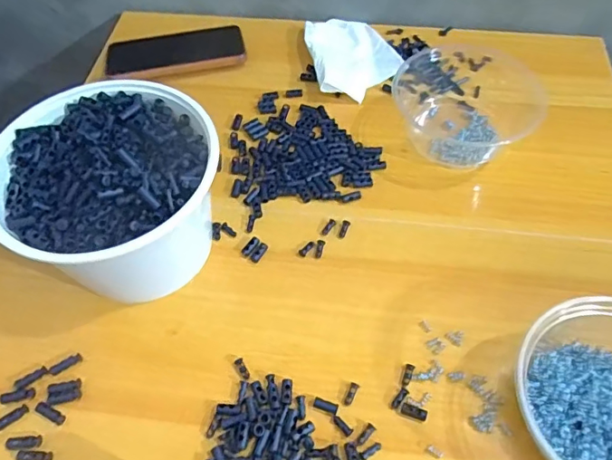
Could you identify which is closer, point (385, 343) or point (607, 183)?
point (385, 343)

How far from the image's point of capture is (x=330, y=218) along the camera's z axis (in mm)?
463

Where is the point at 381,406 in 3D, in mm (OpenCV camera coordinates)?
(56, 130, 372)

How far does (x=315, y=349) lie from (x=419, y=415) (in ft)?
0.300

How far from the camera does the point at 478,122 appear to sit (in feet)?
1.720

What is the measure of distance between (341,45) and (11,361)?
463mm

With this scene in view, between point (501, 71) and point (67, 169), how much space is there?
0.462 meters

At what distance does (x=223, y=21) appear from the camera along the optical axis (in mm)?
638

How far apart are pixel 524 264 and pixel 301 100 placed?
11.26 inches

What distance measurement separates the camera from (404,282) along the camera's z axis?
0.429 meters

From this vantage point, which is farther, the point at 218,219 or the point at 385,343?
the point at 218,219

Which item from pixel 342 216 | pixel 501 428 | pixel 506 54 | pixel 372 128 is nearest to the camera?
pixel 501 428

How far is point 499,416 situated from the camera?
1.202ft

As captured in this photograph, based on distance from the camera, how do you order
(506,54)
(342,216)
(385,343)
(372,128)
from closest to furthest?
(385,343) → (342,216) → (372,128) → (506,54)

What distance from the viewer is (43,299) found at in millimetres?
422

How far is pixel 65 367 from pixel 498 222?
38.9 centimetres

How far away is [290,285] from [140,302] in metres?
0.126

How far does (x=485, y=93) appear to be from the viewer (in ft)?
1.813

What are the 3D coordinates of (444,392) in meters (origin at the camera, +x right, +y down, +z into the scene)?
(0.103, 0.122, 0.378)

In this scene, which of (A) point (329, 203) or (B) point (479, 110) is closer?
(A) point (329, 203)

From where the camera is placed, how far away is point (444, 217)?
46.7cm

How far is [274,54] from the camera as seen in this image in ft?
1.975

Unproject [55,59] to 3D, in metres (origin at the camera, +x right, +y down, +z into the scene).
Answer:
(-0.363, -0.248, 0.733)
